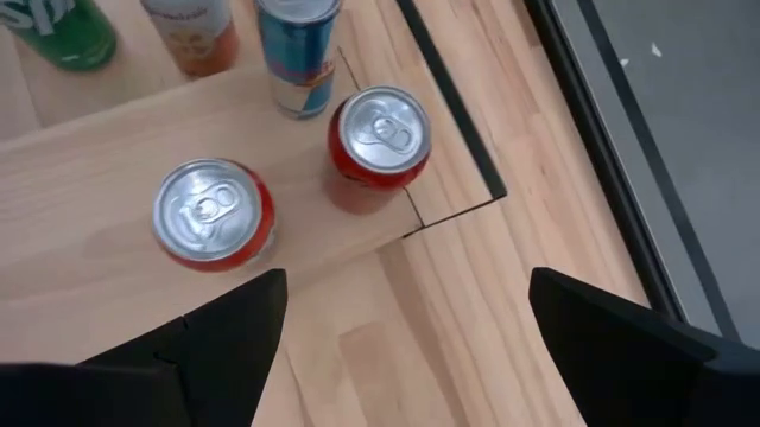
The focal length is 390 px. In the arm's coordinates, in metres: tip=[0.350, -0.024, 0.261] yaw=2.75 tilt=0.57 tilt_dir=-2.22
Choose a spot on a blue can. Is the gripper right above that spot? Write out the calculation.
Blue can: pixel (297, 21)
Going straight down, the gripper lands at: (342, 286)
Gap right in the image ≈ -0.043 m
Gap up in the image ≈ 0.146 m
Image right, in the arm's axes = (cos(yaw), sin(yaw)) = (cos(2.75), sin(2.75)) = (-0.924, 0.382)
Image up, in the arm's axes = (-sin(yaw), cos(yaw)) = (-0.382, -0.924)
Move = gap right × image right + gap up × image up = -0.043 × (-0.924, 0.382) + 0.146 × (-0.382, -0.924) = (-0.016, -0.151) m
Goal = tip + move = (0.350, -0.024) + (-0.016, -0.151) = (0.334, -0.175) m
Length of the move = √((-0.016)² + (-0.151)²) = 0.152 m
Lined up (within 0.02 m)? 0.152 ≥ 0.02, so no
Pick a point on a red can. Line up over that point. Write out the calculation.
Red can: pixel (378, 134)
Going straight down, the gripper lands at: (342, 286)
Gap right in the image ≈ 0.006 m
Gap up in the image ≈ 0.086 m
Image right, in the arm's axes = (cos(yaw), sin(yaw)) = (cos(2.75), sin(2.75)) = (-0.924, 0.382)
Image up, in the arm's axes = (-sin(yaw), cos(yaw)) = (-0.382, -0.924)
Move = gap right × image right + gap up × image up = 0.006 × (-0.924, 0.382) + 0.086 × (-0.382, -0.924) = (-0.038, -0.077) m
Goal = tip + move = (0.350, -0.024) + (-0.038, -0.077) = (0.312, -0.101) m
Length of the move = √((-0.038)² + (-0.077)²) = 0.086 m
Lined up to begin with (within 0.02 m)? 0.086 ≥ 0.02, so no
